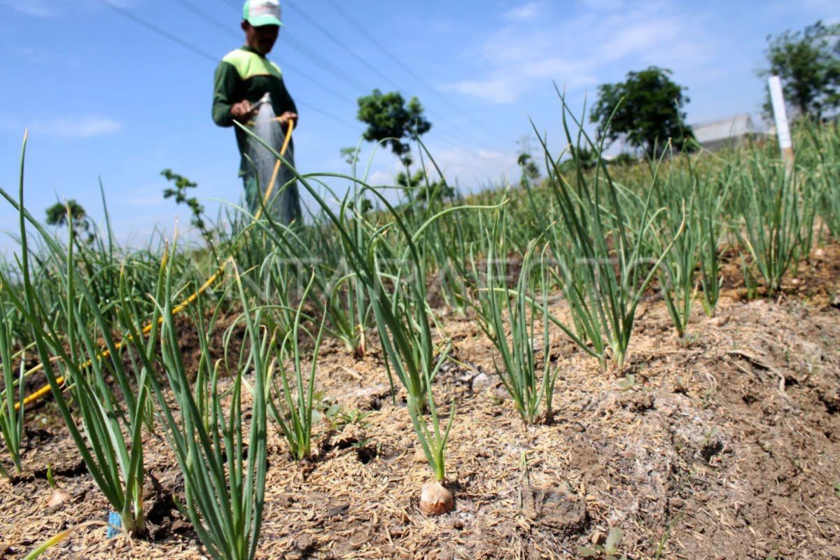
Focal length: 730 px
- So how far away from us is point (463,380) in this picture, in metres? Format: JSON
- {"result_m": 2.311}
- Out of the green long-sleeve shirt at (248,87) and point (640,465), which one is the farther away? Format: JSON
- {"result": "green long-sleeve shirt at (248,87)"}
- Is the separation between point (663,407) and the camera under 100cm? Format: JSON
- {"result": false}
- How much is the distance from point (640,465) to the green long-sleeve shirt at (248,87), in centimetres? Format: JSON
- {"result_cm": 332.3}
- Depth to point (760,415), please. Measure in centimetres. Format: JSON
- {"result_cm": 220.9}
